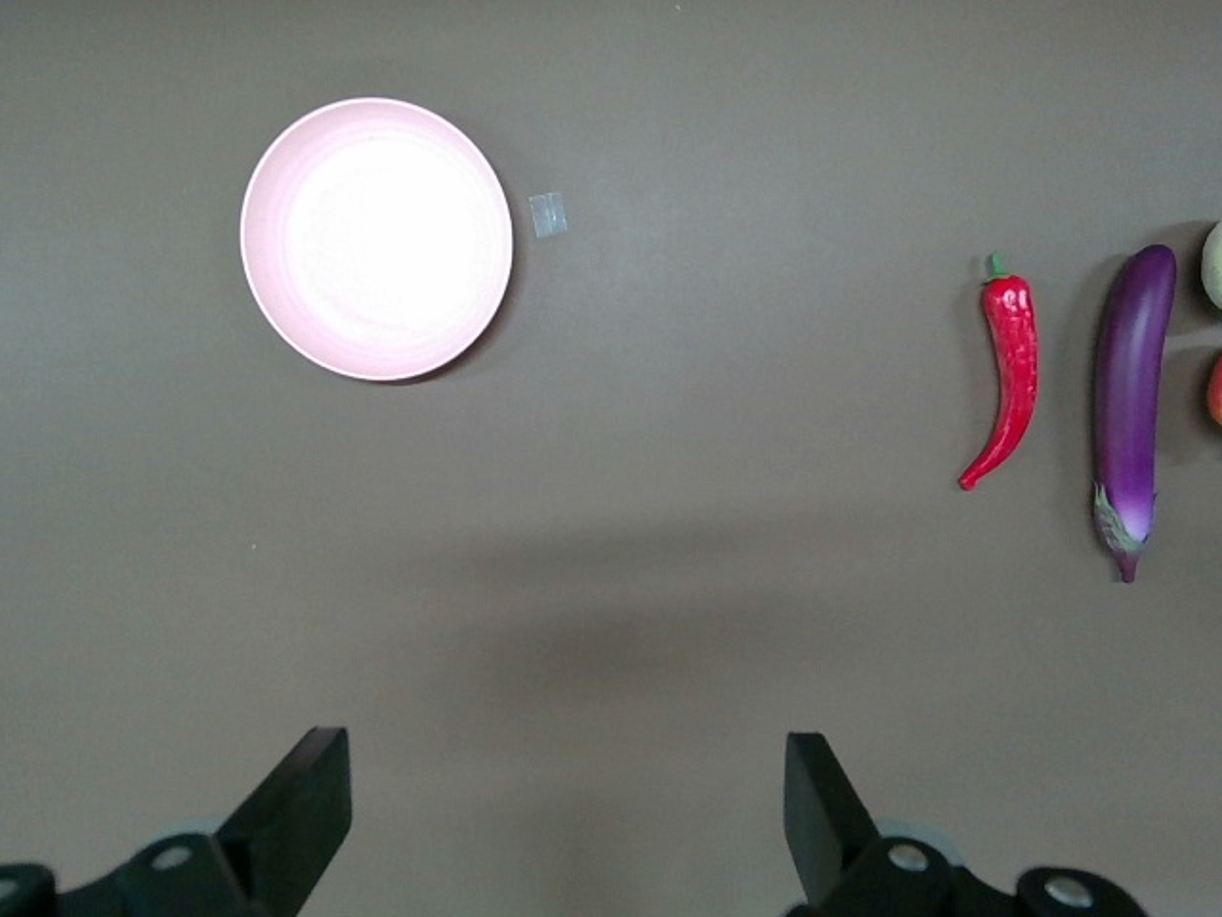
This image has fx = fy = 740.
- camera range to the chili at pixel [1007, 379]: 548 mm
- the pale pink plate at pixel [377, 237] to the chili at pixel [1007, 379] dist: 479 mm
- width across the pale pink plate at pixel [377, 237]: 197 mm
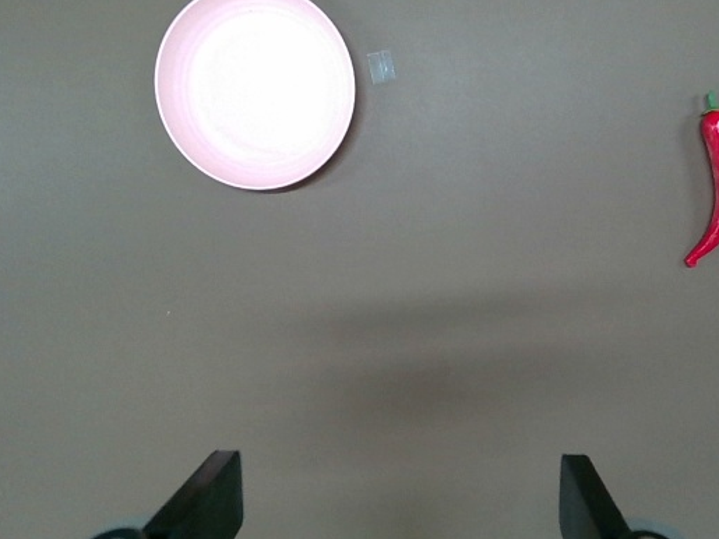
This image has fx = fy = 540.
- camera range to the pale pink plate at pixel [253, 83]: 541 mm
